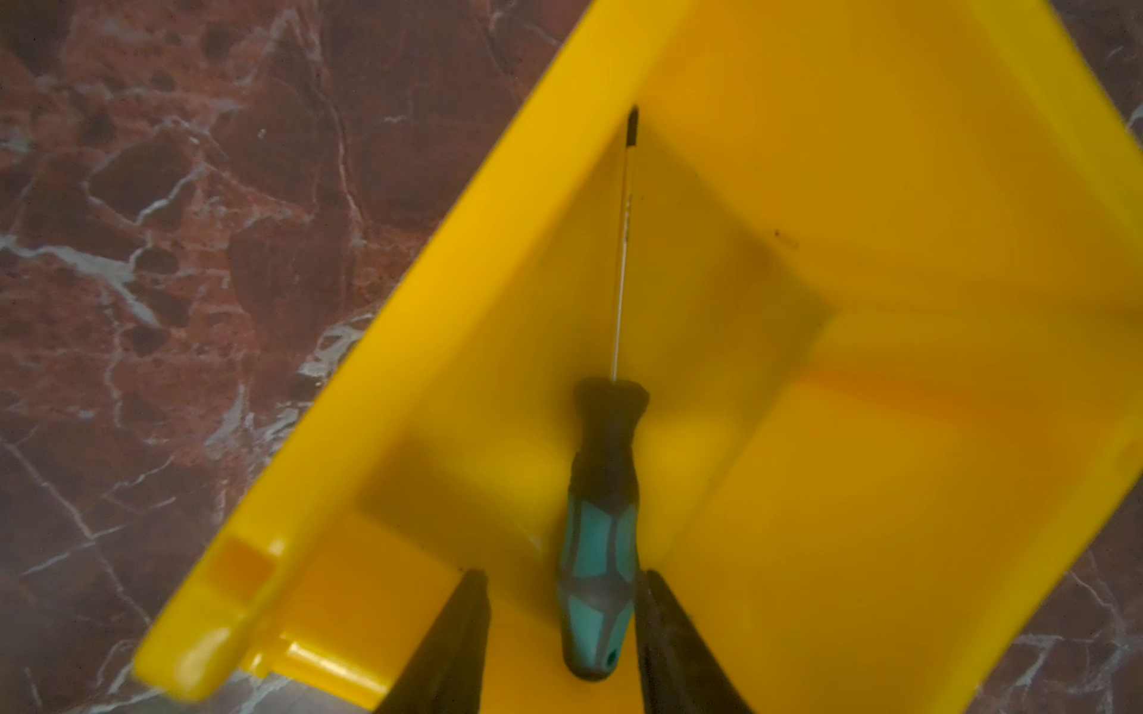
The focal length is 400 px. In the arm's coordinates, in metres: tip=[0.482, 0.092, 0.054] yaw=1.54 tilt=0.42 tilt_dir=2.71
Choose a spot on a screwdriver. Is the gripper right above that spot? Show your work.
Screwdriver: at (597, 556)
Going straight down, the gripper lands at: (543, 510)
Gap right in the picture ≈ 0.012 m
Gap up in the picture ≈ -0.002 m
Picture right, in the arm's axes = (cos(yaw), sin(yaw)) = (cos(1.54), sin(1.54)) = (0.031, 1.000)
Picture up, in the arm's axes = (-sin(yaw), cos(yaw)) = (-1.000, 0.031)
Move = gap right · picture right + gap up · picture up = 0.012 · (0.031, 1.000) + (-0.002) · (-1.000, 0.031) = (0.002, 0.012) m
Goal = tip + move = (0.482, 0.092) + (0.002, 0.012) = (0.484, 0.104) m
Distance to move = √(0.002² + 0.012²) = 0.012 m
Lined up (within 0.02 m)? 0.012 < 0.02, so yes
